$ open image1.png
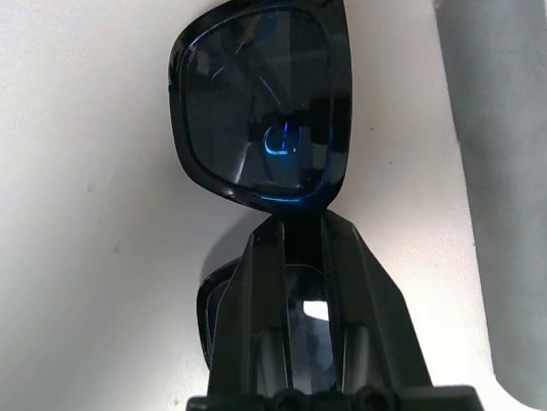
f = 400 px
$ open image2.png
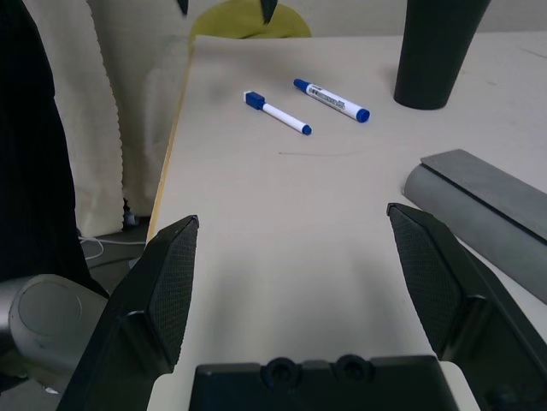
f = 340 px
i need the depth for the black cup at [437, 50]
346 millimeters
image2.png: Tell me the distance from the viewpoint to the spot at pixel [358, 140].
329 millimeters
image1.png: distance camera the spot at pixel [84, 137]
126 millimeters
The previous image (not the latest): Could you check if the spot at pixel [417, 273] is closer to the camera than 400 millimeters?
yes
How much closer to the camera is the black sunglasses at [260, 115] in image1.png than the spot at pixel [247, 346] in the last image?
44 millimeters
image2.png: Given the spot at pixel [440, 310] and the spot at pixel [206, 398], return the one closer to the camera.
the spot at pixel [206, 398]
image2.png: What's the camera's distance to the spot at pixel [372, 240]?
216 millimeters
